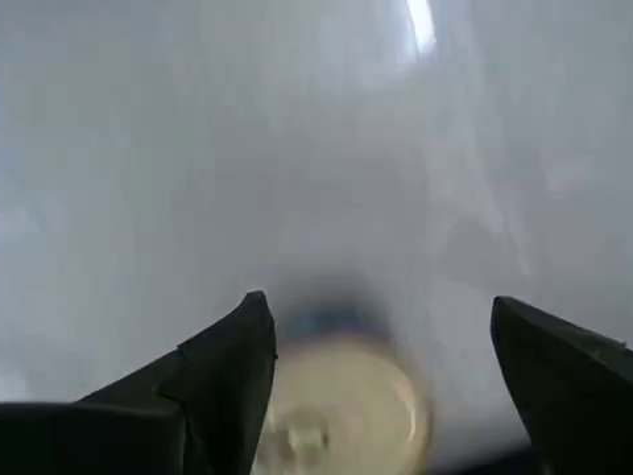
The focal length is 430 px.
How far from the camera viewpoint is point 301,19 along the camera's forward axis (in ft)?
0.595

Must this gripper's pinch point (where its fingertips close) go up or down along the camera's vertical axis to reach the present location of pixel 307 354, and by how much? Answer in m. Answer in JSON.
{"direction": "down", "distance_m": 0.031}

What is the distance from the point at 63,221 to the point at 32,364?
0.258ft

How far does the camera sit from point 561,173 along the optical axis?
193 millimetres

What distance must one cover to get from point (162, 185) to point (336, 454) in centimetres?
14.6

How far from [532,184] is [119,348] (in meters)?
0.220

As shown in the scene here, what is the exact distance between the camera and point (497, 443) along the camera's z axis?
0.230 meters

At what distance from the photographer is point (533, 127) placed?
0.189 metres

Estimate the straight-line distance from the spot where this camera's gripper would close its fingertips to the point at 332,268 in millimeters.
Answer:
100

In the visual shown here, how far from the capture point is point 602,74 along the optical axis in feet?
0.598

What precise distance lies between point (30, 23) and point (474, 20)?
7.41 inches

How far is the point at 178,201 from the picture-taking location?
202 millimetres

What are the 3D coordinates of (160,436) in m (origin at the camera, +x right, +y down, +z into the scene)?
(-0.019, 0.025, 0.054)

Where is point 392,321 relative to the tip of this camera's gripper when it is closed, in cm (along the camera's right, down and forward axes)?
(2.0, 2.4, 10.6)

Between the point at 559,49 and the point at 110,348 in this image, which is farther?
the point at 110,348

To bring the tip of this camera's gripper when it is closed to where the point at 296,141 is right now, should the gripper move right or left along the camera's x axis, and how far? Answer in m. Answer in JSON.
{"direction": "left", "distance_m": 0.028}

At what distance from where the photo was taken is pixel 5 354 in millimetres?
222

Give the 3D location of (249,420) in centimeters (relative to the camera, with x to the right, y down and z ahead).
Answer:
(-1.3, 3.6, 8.5)

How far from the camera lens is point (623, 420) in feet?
0.190

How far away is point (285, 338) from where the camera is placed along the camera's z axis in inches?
8.55

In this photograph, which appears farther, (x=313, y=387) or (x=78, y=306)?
(x=78, y=306)

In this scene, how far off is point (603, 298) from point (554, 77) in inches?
4.54

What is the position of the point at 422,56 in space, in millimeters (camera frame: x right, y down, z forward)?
(47, -80, 183)

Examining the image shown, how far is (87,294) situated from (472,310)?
19.1 cm
